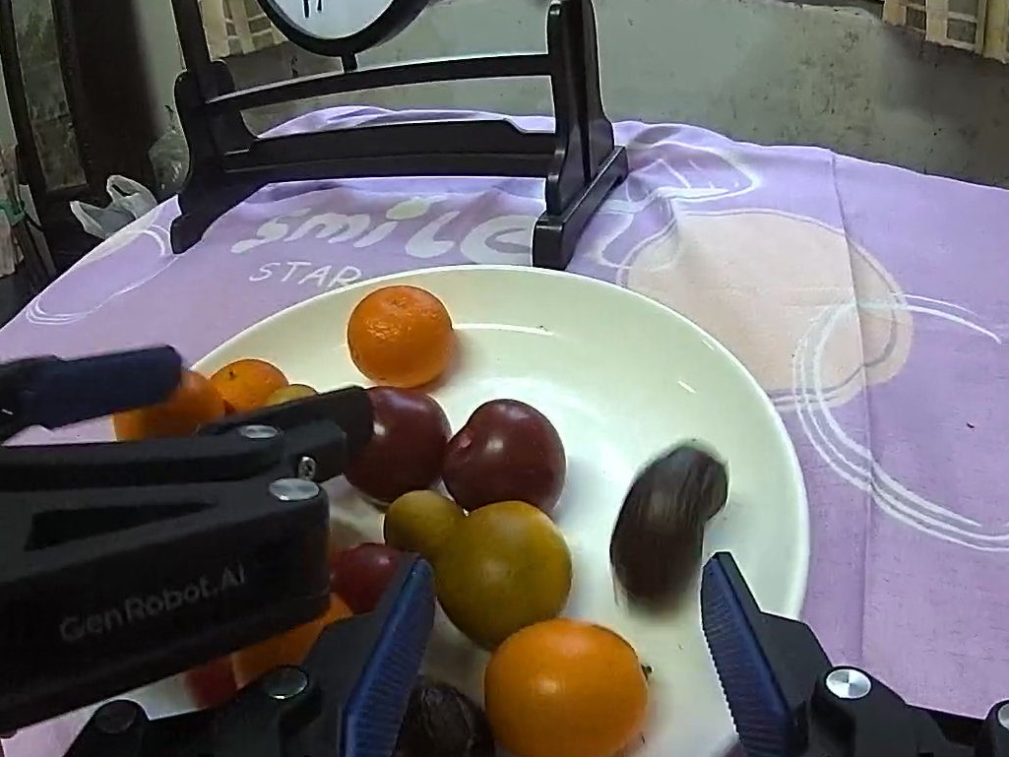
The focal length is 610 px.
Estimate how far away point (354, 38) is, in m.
0.338
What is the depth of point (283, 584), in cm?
8.3
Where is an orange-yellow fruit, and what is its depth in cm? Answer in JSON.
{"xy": [191, 406], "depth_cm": 16.6}
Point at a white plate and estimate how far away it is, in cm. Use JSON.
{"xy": [628, 379], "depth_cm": 23.8}
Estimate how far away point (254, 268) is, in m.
0.359
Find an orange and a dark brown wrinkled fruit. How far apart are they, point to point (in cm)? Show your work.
Orange: at (563, 686), depth ≈ 12.5 cm
Dark brown wrinkled fruit: at (656, 543), depth ≈ 15.6 cm
Offset across the image ≈ 3.5 cm
Depth offset = 15.6 - 12.5 = 3.1 cm
Distance = √(offset across the image² + depth offset²) = √(3.5² + 3.1²) = 4.7 cm
